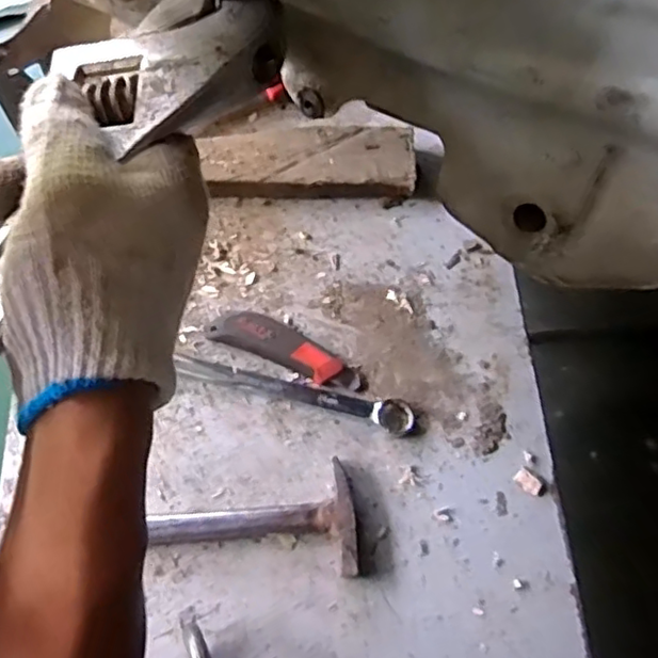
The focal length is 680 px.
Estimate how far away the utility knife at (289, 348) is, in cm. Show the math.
Opposite edges: (214, 319), (356, 377)
True size parallel to the image plane ≈ 14.6 cm
Apparent size = √((356 − 214)² + (377 − 319)²) = 153 px
Distance from the camera = focal length × true size ÷ apparent size = 680 × 14.6 ÷ 153 = 64.9 cm
